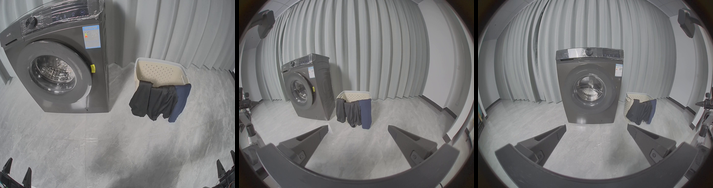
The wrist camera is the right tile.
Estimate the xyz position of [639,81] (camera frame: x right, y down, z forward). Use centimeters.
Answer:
(92.6, -26.3, 116.1)

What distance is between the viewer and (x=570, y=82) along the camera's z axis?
54.0 cm

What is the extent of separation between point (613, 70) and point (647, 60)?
3.880 feet

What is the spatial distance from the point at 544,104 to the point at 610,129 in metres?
1.37

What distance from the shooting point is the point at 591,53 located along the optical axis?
44.1 centimetres

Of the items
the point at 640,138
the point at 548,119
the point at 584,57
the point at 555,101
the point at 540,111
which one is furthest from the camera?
the point at 555,101

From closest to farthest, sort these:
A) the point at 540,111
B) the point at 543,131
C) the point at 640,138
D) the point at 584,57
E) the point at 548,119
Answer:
the point at 640,138 < the point at 584,57 < the point at 543,131 < the point at 548,119 < the point at 540,111

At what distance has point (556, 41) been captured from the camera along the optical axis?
761mm

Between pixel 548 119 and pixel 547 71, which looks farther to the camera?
pixel 547 71

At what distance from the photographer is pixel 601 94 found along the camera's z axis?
0.61m

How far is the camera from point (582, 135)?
62.0 centimetres

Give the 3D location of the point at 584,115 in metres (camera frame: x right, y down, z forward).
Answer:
(-0.126, 0.246, 0.701)

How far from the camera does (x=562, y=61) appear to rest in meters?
0.47

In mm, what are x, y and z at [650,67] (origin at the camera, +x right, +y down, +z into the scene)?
(1173, -567, 1018)

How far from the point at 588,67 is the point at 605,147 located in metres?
0.74

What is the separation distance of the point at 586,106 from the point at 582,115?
14.3cm

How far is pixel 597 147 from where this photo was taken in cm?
49.8

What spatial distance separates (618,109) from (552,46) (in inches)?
63.61

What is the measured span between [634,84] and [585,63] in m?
1.09

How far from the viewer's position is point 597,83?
1.876 feet

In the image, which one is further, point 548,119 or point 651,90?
point 651,90

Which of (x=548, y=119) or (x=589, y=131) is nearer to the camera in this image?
(x=589, y=131)

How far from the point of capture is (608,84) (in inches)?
21.02
